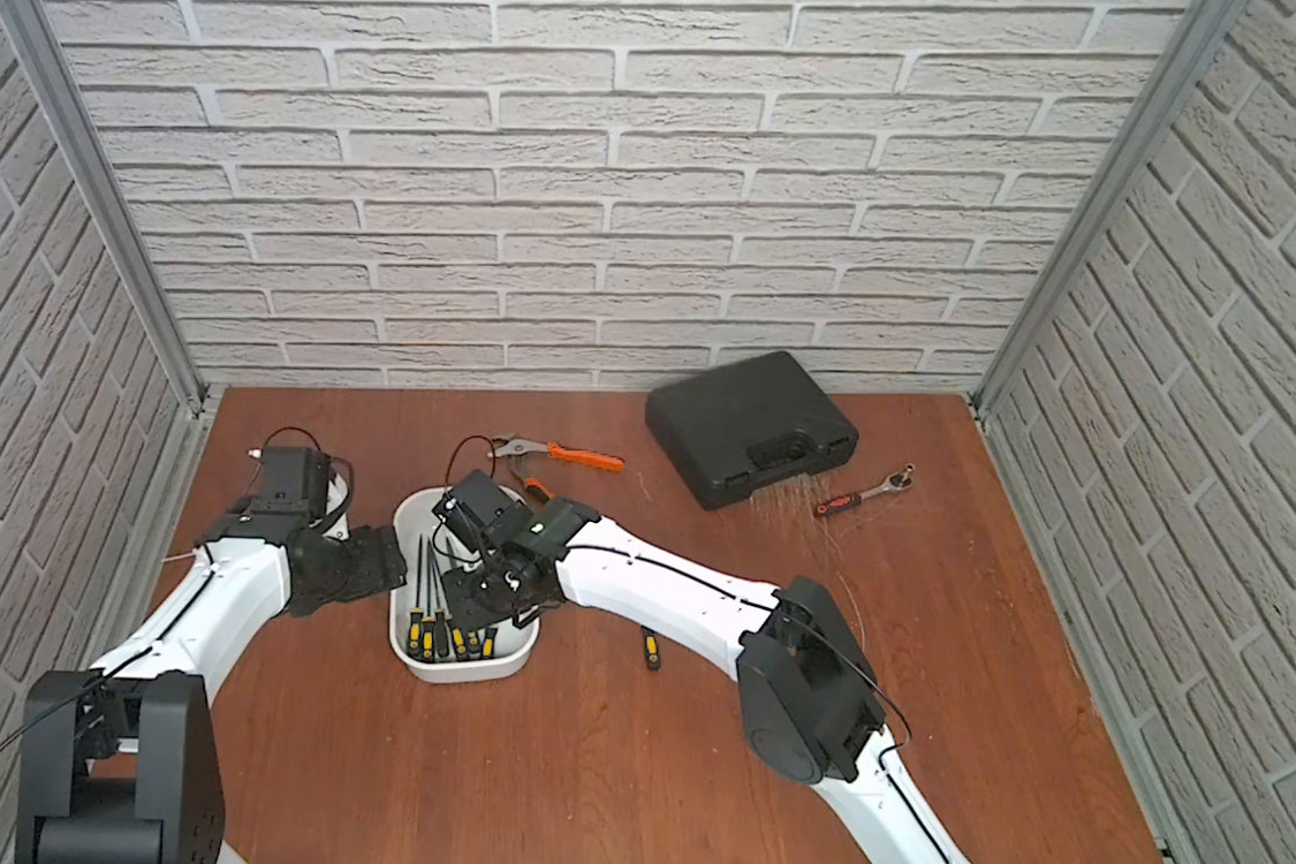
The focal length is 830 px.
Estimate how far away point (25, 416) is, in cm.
87.1
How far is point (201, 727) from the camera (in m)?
0.47
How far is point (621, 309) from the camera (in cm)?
116.0
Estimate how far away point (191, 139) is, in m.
0.97
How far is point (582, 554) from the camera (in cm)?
68.4
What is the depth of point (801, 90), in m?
0.92
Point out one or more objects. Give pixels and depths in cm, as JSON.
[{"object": "orange handled pliers", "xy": [516, 445], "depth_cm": 116.1}, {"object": "black plastic tool case", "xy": [732, 432], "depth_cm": 113.2}, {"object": "red handled ratchet wrench", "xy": [903, 477], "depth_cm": 111.3}]
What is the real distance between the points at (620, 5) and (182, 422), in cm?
84.7
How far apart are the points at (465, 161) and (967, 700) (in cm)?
84.7
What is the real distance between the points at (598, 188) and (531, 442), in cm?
34.7
